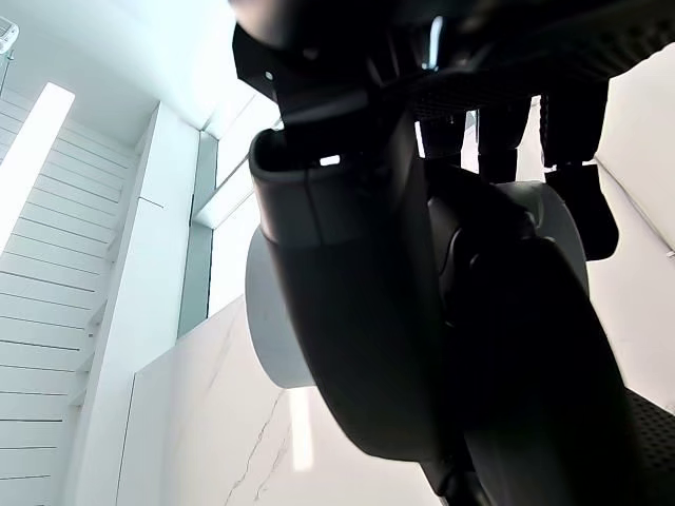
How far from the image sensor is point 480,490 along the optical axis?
0.279ft

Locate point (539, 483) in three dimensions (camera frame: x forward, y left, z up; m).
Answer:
(0.051, -0.032, -0.037)

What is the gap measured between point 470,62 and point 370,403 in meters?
0.062

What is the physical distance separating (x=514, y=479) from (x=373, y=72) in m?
0.070

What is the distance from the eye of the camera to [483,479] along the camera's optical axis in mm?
61

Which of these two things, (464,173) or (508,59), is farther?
(464,173)

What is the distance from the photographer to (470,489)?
8.7 cm

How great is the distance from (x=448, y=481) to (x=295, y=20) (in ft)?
0.366

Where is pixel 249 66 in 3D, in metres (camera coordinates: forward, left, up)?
(0.051, 0.015, 0.031)

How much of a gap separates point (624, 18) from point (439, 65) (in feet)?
0.088

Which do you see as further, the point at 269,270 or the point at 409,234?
the point at 269,270

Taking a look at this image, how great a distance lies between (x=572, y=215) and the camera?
0.364 feet

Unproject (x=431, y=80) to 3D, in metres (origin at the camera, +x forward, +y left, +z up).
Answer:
(0.051, -0.014, 0.028)

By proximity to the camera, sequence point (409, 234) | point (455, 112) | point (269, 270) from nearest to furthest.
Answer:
point (409, 234) → point (455, 112) → point (269, 270)

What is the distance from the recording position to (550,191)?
0.337ft

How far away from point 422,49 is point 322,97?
0.016 meters

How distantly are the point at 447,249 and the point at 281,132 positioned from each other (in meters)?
0.039

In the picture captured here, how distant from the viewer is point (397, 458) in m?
0.071

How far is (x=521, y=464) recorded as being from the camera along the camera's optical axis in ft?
0.174

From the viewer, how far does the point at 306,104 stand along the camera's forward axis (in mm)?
50

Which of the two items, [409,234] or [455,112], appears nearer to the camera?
[409,234]

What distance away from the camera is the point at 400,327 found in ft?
0.177

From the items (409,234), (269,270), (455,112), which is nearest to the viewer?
(409,234)
